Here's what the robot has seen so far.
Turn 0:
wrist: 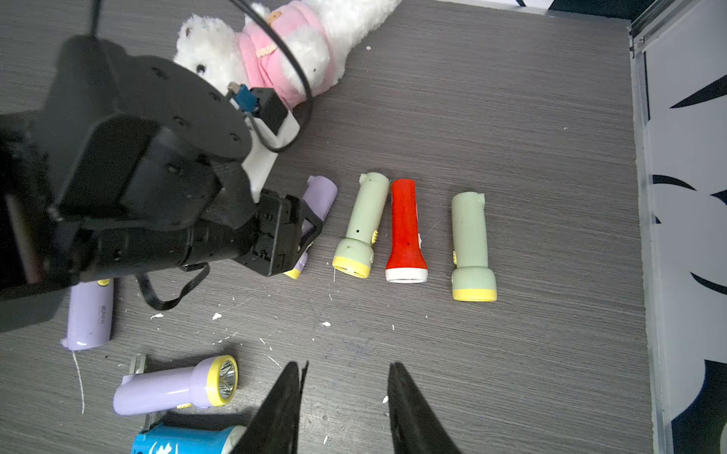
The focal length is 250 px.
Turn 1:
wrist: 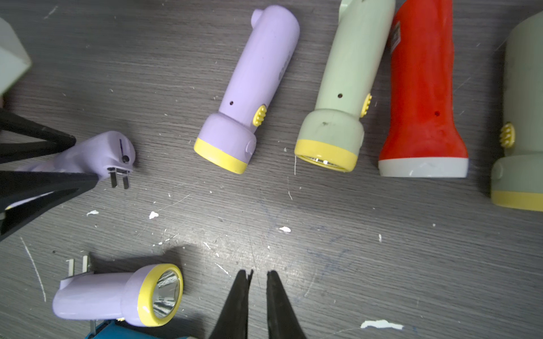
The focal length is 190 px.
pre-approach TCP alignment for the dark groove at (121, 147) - 13.2 cm to the left, 2.7 cm up
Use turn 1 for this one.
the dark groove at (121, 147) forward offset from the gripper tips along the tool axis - 10.4 cm
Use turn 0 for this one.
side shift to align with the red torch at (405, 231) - 6.0 cm to the right
